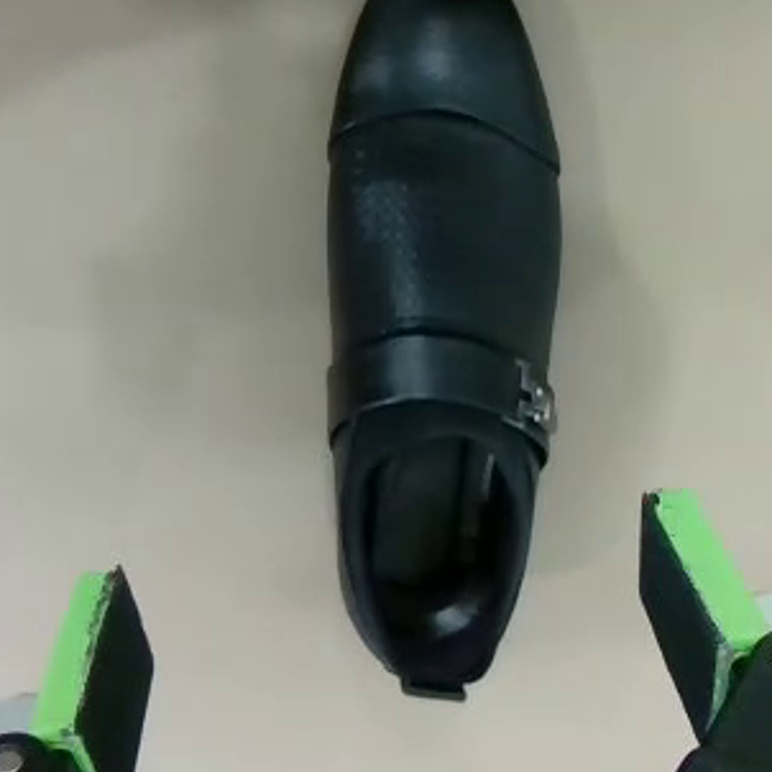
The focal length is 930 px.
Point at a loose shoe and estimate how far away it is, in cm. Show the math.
Position in the image: (392, 655)
Edge pixels: (331, 318), (553, 318)
Span in pixels = 553 − 331 = 222 px
Physical span ≈ 8.1 cm
Distance from the camera = focal length × physical span ÷ span in pixels = 930 × 8.1 ÷ 222 = 33.9 cm
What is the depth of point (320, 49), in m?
0.35
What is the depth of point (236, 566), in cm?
41.3
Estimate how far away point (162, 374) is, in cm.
38.8
